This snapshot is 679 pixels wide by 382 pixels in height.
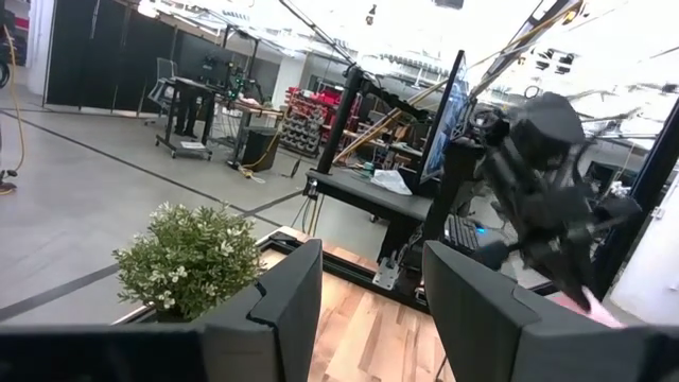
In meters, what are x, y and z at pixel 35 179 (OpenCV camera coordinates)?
(-2.195, -0.102, 2.428)

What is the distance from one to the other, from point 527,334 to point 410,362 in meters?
0.599

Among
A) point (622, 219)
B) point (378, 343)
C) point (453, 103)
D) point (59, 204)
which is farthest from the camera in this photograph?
point (59, 204)

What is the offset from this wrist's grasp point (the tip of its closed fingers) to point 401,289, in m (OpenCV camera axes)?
(0.127, 0.200, 0.684)

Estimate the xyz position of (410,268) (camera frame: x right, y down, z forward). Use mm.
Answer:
(158, 175, 802)

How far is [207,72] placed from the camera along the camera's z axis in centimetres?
441.6

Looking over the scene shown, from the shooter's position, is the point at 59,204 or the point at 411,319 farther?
the point at 59,204

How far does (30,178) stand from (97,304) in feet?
5.012

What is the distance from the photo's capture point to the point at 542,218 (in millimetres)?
354

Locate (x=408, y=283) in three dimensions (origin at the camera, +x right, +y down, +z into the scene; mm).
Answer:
(154, 207, 791)

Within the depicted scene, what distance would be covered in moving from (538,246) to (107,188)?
2998 millimetres

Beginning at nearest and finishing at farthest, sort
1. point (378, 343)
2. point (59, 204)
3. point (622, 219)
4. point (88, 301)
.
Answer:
point (622, 219)
point (378, 343)
point (88, 301)
point (59, 204)

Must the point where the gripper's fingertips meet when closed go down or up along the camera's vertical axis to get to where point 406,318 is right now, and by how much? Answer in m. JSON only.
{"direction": "down", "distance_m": 0.236}

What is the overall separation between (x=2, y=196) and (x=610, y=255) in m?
3.049

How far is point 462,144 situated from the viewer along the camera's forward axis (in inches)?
26.65

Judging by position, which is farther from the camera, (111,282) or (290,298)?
(111,282)

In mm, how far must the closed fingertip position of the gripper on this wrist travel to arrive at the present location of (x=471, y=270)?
35

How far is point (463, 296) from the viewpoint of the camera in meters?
0.077

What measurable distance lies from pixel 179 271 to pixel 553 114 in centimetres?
44.2

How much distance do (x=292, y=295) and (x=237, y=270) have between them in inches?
15.05

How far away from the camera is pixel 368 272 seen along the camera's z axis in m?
0.832

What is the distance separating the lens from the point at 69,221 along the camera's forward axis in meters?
2.088

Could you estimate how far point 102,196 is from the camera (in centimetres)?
245.9

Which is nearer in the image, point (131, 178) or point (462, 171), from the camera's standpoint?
point (462, 171)

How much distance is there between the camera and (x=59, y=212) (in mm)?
2143

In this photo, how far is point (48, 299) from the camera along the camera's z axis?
59.66 inches

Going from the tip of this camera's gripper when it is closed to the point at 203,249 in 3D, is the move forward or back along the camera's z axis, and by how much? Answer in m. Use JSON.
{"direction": "forward", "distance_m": 0.303}
